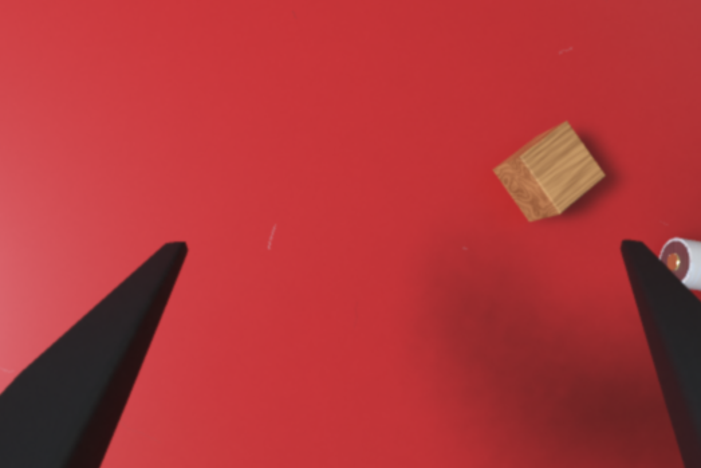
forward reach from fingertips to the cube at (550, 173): 13 cm.
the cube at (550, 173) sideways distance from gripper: Right: 6 cm.
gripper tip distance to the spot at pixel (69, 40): 21 cm.
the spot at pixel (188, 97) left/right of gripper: Left.
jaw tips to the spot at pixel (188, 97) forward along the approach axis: 14 cm.
